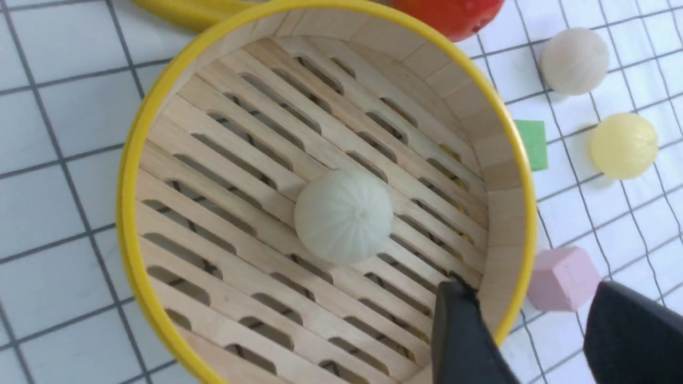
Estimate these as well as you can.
1. Determine the additional camera distance of the point at [448, 256] over the point at [191, 213]. Tell me briefly.
Around 2.5 inches, I think.
2. Say whether the point at [431, 191] sits closer to the lens than the point at [13, 223] does. (Y/N)
N
3. What's the range from the camera to the point at [586, 128]? Tell me briefly.
Somewhere near 15.5 inches.
4. Are the camera and the point at [486, 50] less than 20 inches apart? (Y/N)
Y
